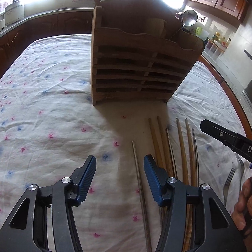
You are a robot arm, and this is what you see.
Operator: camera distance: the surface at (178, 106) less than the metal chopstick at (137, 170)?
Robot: No.
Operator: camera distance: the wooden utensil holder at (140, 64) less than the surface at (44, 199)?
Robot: No.
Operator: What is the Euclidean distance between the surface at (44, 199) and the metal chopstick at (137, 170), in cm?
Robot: Somewhere around 10.9 cm.
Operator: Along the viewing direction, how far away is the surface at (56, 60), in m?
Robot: 0.214 m, roughly.
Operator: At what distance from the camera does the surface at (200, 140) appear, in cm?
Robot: 19.3 cm, roughly.
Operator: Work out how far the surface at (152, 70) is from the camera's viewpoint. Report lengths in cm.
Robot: The depth is 14.2 cm.
